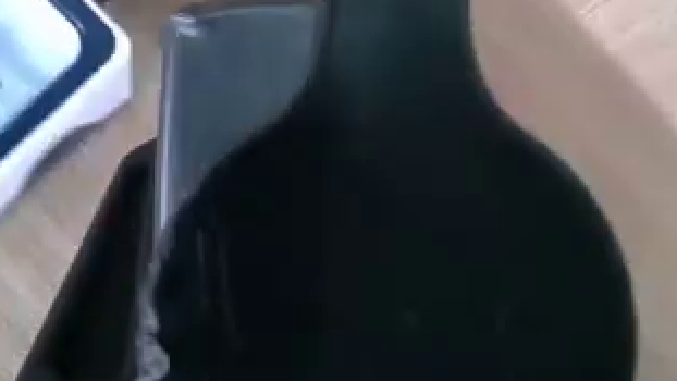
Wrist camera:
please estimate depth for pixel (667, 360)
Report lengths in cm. Somewhere near 41.1 cm.
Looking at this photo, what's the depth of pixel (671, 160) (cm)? 43.7 cm, roughly.
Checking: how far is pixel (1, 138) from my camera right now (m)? Pixel (1, 138) sits about 0.271 m away.
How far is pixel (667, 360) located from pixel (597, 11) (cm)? About 19.3 cm.
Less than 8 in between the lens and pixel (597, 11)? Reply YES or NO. NO
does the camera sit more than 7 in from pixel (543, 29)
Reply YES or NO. YES
